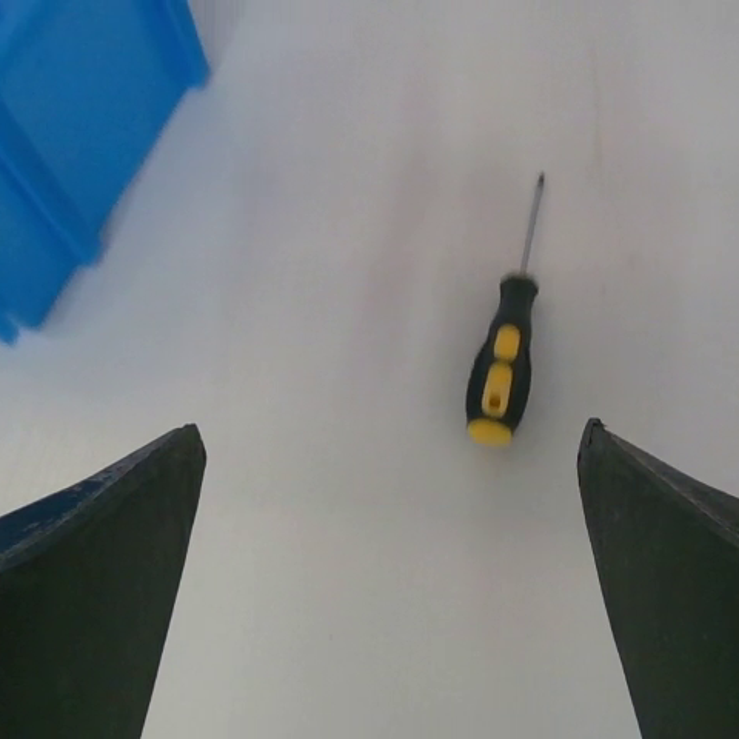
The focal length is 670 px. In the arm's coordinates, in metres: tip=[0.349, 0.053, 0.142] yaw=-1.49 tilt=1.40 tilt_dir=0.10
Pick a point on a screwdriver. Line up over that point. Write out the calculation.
Screwdriver: at (501, 370)
Spot straight below the gripper: (418, 572)
Offset right in the image ≈ 0.036 m
Offset up in the image ≈ 0.074 m
Image right, in the arm's axes = (cos(yaw), sin(yaw)) = (cos(-1.49), sin(-1.49)) = (0.081, -0.997)
Image up, in the arm's axes = (-sin(yaw), cos(yaw)) = (0.997, 0.081)
Move = offset right × image right + offset up × image up = 0.036 × (0.081, -0.997) + 0.074 × (0.997, 0.081) = (0.077, -0.030) m
Target = tip + move = (0.349, 0.053) + (0.077, -0.030) = (0.426, 0.023) m
Length of the move = √(0.077² + (-0.030)²) = 0.083 m
Lined up before moving (within 0.02 m)? 0.083 ≥ 0.02, so no
